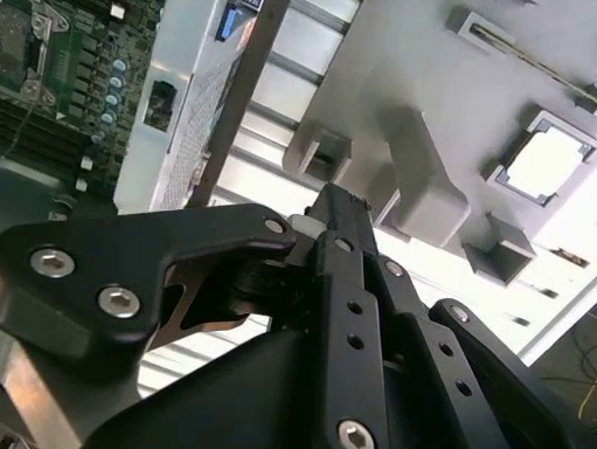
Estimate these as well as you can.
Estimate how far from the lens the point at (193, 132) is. Roughly 25 centimetres.
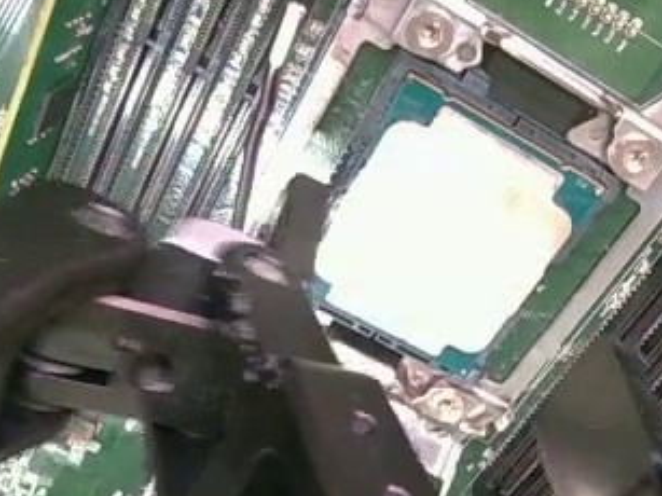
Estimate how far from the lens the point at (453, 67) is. Roughly 17 centimetres.
